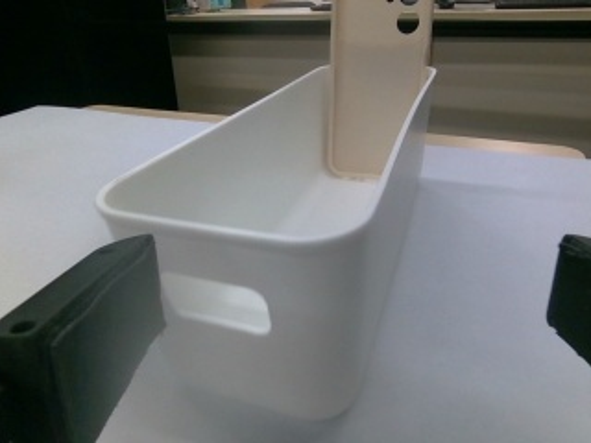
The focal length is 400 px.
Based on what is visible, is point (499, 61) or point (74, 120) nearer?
point (74, 120)

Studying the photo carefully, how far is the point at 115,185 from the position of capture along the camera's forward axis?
5.87 inches

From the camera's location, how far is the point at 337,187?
13.83 inches

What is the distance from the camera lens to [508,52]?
1.281m

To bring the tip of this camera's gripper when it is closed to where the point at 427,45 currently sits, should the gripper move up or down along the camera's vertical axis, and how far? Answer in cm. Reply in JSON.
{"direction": "up", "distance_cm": 14.6}

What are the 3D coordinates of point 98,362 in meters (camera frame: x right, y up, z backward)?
(-0.033, -0.024, -0.069)

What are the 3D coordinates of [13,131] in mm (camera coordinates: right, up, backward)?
(-380, 121, -560)

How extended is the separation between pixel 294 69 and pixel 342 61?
1.318 m

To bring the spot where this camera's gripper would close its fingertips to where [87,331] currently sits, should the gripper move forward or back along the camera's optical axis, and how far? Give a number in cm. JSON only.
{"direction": "back", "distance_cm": 4.6}

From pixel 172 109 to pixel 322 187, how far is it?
50.22 inches

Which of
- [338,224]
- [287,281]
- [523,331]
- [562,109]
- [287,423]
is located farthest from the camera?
[562,109]

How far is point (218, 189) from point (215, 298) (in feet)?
0.217

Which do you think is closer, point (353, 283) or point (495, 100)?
point (353, 283)

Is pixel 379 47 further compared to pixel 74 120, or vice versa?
pixel 74 120

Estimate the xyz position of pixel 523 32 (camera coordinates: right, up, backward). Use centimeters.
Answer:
(56.3, 46.7, -95.4)

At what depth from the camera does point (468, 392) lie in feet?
0.582

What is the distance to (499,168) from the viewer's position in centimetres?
36.6

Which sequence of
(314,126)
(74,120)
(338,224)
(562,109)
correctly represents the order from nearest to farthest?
1. (338,224)
2. (314,126)
3. (74,120)
4. (562,109)

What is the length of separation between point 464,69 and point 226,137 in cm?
138.8

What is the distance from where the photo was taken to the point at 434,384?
0.182m

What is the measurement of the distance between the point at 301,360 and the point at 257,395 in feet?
0.125

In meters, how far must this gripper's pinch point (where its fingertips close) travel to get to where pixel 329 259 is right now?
0.007

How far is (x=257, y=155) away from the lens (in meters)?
0.249

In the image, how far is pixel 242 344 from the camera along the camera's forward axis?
0.147 m

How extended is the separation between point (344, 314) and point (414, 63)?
0.262m

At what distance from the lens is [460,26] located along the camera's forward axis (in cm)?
104.1

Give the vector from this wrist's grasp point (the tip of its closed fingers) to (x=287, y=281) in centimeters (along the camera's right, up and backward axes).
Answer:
(-1.7, -1.2, -0.8)
